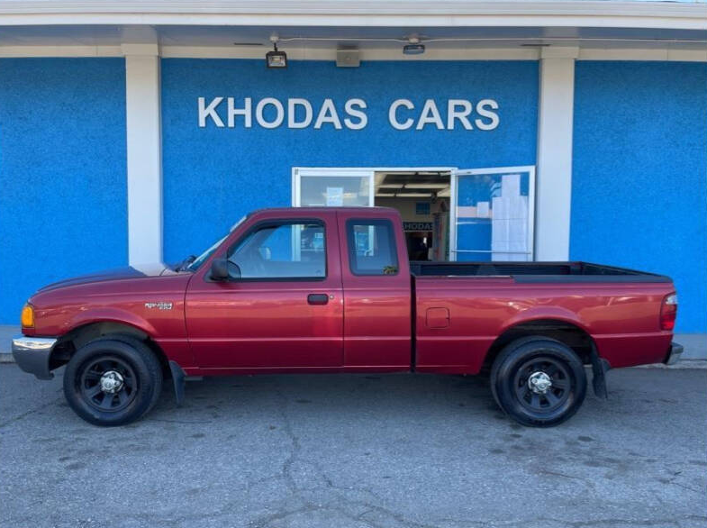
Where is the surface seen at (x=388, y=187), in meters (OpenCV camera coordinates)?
(0.60, -1.30, 9.96)

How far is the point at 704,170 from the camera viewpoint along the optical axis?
8872mm

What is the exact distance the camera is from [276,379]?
636cm

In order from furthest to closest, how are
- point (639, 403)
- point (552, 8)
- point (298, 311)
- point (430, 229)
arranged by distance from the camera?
point (430, 229), point (552, 8), point (639, 403), point (298, 311)

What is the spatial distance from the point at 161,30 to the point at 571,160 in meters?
6.14

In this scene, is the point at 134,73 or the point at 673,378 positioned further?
the point at 134,73

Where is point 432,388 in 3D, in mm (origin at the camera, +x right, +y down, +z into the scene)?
(825, 1299, 6081)

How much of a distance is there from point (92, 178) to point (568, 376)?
24.0 feet

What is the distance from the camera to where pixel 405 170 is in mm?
9019

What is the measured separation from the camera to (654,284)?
4.92 metres

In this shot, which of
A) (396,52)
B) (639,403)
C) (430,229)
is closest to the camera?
(639,403)

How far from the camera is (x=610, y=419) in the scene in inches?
206

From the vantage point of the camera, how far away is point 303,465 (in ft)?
13.6

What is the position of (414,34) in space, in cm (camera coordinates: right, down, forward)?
(82, -306, 780)

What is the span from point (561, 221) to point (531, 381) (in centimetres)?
442

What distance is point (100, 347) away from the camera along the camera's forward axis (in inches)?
188

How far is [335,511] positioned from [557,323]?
102 inches

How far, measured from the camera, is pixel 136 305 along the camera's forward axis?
15.7 ft

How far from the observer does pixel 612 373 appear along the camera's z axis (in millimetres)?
6953

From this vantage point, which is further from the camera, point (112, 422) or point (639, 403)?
point (639, 403)

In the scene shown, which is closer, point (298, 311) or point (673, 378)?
point (298, 311)

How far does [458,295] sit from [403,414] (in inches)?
49.1

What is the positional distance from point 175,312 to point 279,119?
479 cm
